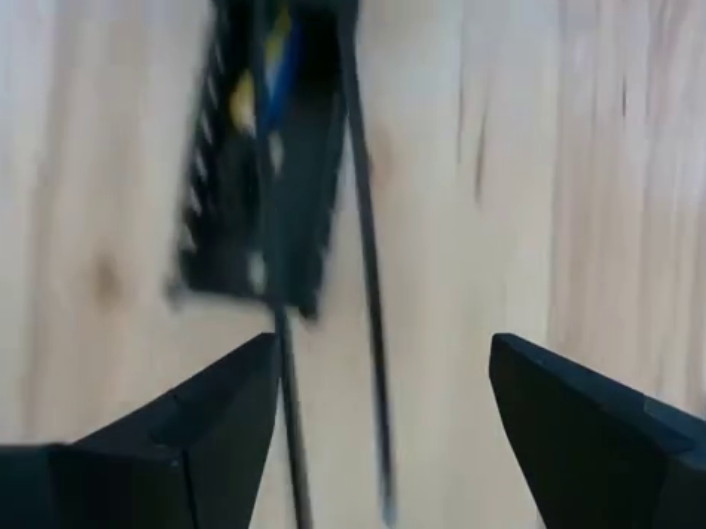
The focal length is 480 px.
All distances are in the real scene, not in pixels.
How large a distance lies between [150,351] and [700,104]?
27.3 cm

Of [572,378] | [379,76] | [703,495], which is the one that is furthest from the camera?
[379,76]

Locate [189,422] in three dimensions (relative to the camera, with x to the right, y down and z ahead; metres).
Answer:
(-0.025, 0.024, 0.070)

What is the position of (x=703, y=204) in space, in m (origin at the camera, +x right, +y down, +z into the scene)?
(0.165, -0.028, 0.234)

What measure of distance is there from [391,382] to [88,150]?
0.157 metres

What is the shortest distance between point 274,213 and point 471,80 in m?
0.105

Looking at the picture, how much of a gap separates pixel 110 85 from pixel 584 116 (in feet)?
0.677

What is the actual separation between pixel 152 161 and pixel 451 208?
0.127 metres

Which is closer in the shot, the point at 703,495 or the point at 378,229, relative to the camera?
the point at 703,495

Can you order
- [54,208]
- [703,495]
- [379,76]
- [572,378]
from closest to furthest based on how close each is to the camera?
[703,495], [572,378], [54,208], [379,76]

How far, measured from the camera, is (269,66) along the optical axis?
0.195 meters

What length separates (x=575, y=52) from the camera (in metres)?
0.224

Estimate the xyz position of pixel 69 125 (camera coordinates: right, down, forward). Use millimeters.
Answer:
(-114, -56, 186)

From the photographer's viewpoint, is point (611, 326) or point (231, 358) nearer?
point (231, 358)

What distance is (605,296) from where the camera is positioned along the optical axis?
0.225 metres

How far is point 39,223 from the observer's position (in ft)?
0.602

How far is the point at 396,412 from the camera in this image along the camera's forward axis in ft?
0.677

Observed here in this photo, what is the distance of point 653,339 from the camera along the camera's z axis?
229 millimetres

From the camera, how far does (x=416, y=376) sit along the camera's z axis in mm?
208

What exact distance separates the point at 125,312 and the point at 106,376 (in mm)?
27

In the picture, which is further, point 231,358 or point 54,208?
point 54,208

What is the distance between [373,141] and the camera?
0.680 feet

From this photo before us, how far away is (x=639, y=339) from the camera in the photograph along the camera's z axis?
22.7cm
